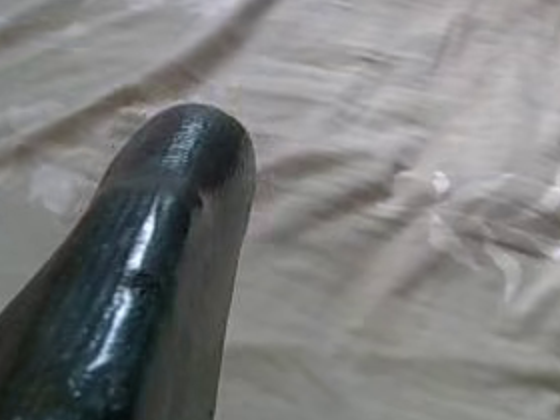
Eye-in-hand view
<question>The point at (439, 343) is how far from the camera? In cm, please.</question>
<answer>Around 43.8 cm.</answer>
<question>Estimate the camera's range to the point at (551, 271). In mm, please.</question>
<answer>Around 456 mm.</answer>
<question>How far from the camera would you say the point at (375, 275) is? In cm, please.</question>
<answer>Around 46.2 cm.</answer>
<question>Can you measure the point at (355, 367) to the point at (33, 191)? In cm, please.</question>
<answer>Around 22.5 cm.</answer>
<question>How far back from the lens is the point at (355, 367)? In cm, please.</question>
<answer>Around 43.3 cm.</answer>
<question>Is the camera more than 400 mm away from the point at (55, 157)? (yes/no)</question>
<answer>Yes.</answer>
